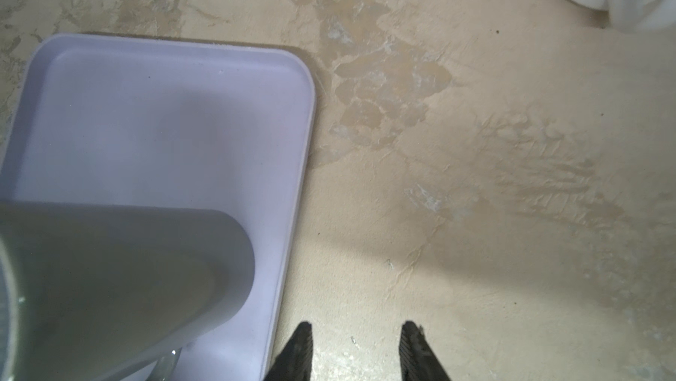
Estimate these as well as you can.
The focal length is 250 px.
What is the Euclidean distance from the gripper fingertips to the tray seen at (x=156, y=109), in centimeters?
~23.2 centimeters
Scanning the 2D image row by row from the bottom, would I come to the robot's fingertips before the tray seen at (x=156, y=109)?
yes
